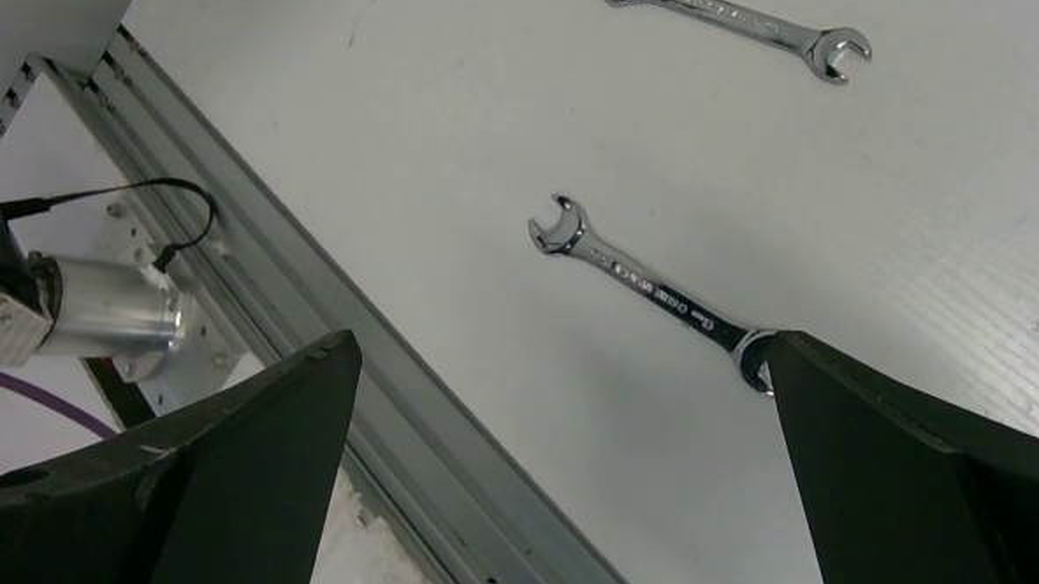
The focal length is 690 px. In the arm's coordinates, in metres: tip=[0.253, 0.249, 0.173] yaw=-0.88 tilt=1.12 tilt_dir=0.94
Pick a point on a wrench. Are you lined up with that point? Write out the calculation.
Wrench: at (818, 48)
Going straight down, the gripper lands at: (753, 370)
Offset right in the image ≈ 0.040 m
Offset up in the image ≈ 0.145 m
Image right, in the arm's axes = (cos(yaw), sin(yaw)) = (cos(-0.88), sin(-0.88)) = (0.637, -0.771)
Image up, in the arm's axes = (-sin(yaw), cos(yaw)) = (0.771, 0.637)
Move = offset right · image right + offset up · image up = 0.040 · (0.637, -0.771) + 0.145 · (0.771, 0.637) = (0.137, 0.062) m
New position = tip + move = (0.253, 0.249) + (0.137, 0.062) = (0.390, 0.311) m
Distance to move = √(0.137² + 0.062²) = 0.150 m
Lined up (within 0.02 m)? 0.150 ≥ 0.02, so no
